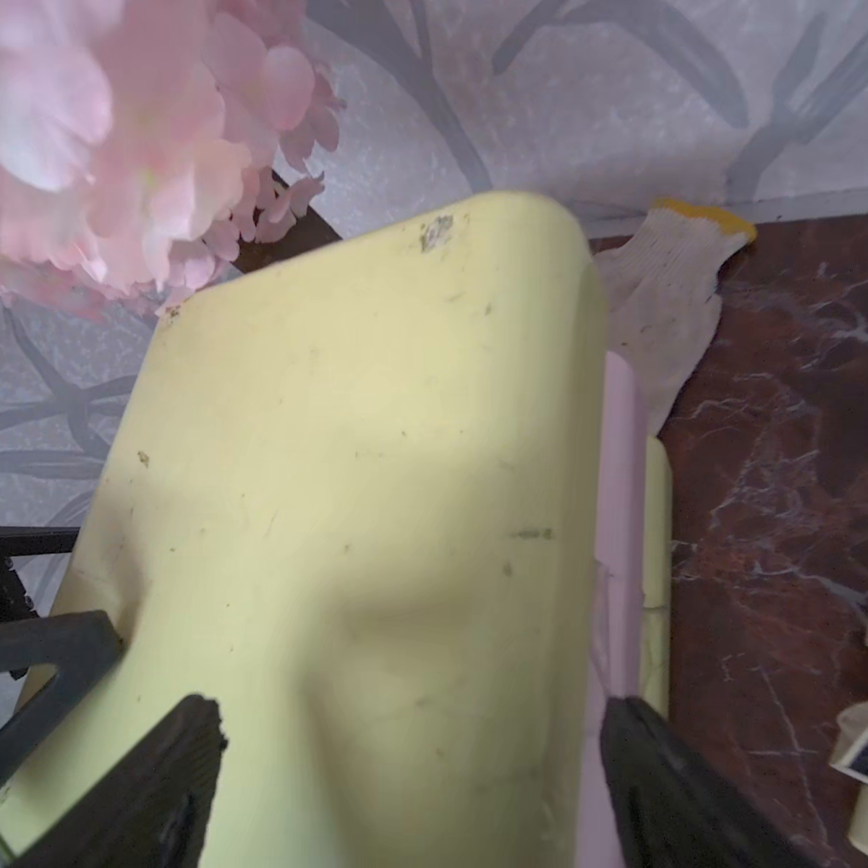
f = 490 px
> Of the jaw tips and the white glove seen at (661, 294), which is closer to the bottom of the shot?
the jaw tips
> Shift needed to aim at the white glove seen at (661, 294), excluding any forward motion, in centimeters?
right by 17.3cm, up by 2.0cm
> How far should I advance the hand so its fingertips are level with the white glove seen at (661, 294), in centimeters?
28.3cm
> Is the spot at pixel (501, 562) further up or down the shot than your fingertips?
up
